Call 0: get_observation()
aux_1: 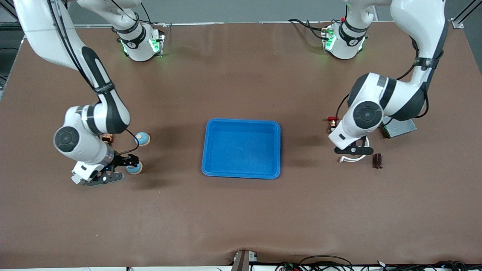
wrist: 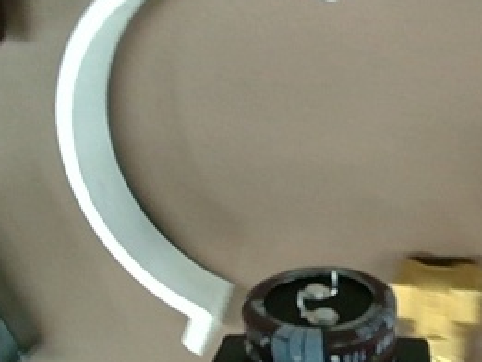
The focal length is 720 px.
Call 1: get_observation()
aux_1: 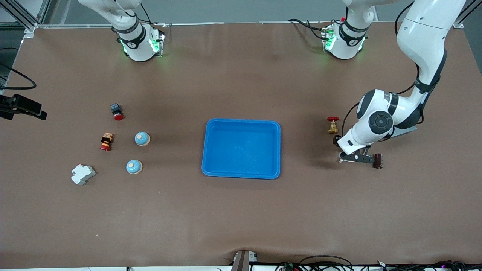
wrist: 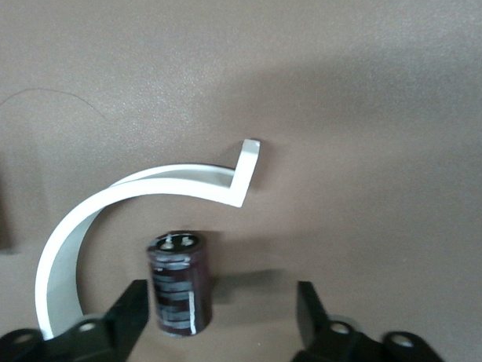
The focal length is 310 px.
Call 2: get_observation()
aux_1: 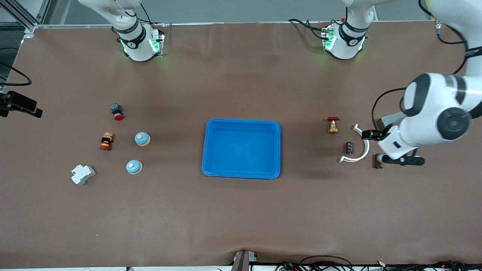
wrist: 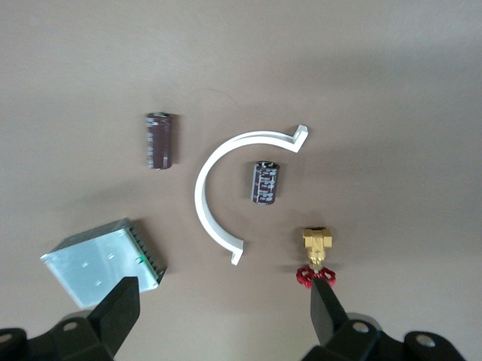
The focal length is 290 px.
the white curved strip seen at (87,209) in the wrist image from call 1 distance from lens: 141 millimeters
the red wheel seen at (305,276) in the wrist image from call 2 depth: 385 millimeters
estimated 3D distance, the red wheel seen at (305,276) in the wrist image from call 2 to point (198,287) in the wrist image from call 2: 164 millimeters
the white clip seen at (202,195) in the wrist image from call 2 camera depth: 365 millimeters
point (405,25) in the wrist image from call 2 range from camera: 295 millimeters
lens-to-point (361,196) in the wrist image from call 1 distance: 153 millimeters
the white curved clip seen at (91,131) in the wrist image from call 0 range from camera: 314 millimeters
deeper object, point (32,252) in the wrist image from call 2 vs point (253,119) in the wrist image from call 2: Point (32,252) in the wrist image from call 2
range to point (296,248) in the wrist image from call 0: 314 millimeters
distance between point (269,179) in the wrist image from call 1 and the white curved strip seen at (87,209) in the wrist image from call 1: 88 millimeters
